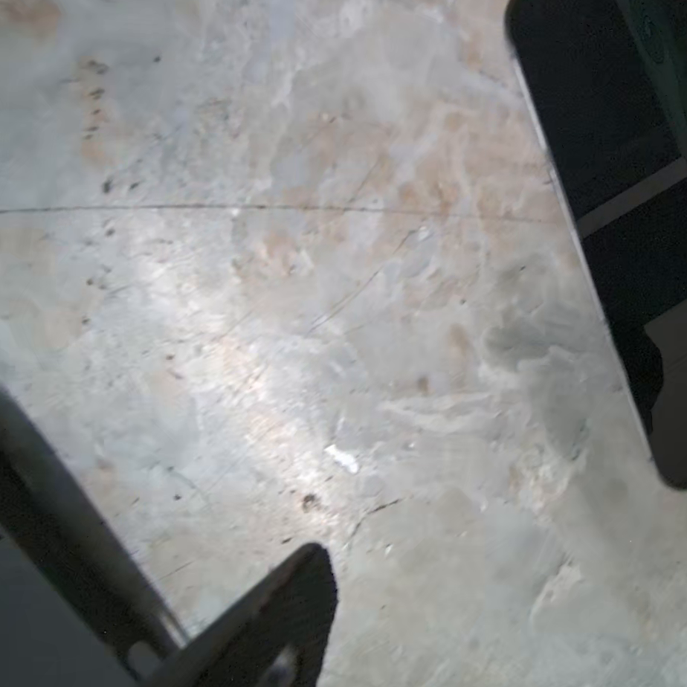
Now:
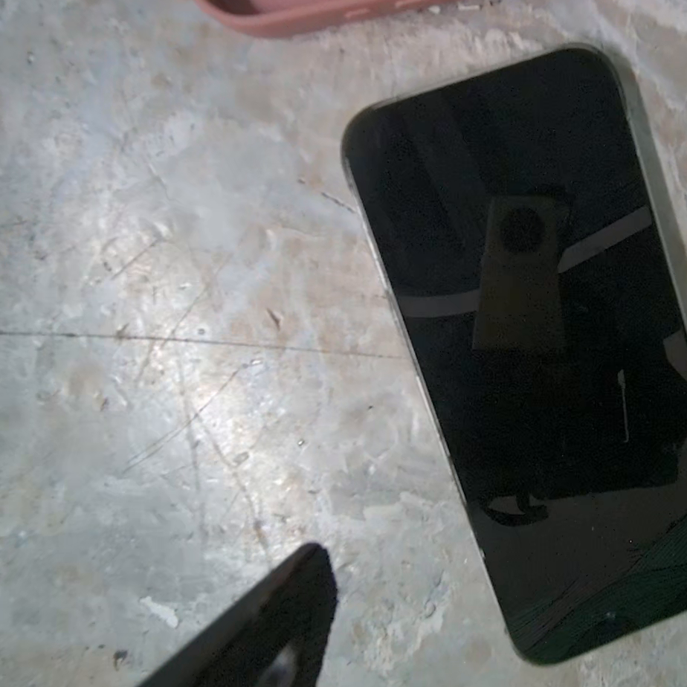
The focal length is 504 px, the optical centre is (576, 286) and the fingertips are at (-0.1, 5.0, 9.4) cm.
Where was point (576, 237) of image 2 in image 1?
out of view
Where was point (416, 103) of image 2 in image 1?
out of view
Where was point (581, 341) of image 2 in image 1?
out of view
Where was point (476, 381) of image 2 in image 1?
[622, 235]
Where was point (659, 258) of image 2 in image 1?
out of view
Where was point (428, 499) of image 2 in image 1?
[573, 352]
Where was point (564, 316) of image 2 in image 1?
out of view
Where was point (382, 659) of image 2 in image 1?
[534, 498]
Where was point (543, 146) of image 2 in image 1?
[678, 17]
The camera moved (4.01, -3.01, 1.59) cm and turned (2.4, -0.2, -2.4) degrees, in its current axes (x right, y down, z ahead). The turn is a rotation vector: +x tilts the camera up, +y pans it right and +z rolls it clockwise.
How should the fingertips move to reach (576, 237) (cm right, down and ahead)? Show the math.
Match in image 1: out of view, so can't triangulate
Depth by eye: about 12.8 cm
Right of the camera = (x - centre x) * depth / focal length = (576 - 576) * 12.8 / 504 = 0.0 cm
Down from the camera = (y - centre y) * depth / focal length = (237 - 286) * 12.8 / 504 = -1.2 cm
Offset = (right, down, depth) - fingertips = (0.0, -1.2, 12.8) - (-0.1, 5.0, 9.4) = (0.1, -6.2, 3.4) cm
Between the fingers? no
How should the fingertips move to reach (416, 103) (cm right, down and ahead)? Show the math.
Match in image 1: out of view, so can't triangulate
Depth by eye: about 12.0 cm
Right of the camera: about -3.8 cm
Down from the camera: about -4.1 cm
Offset = (right, down, depth) - fingertips = (-3.8, -4.1, 12.0) - (-0.1, 5.0, 9.4) = (-3.7, -9.1, 2.6) cm
Between the fingers? no
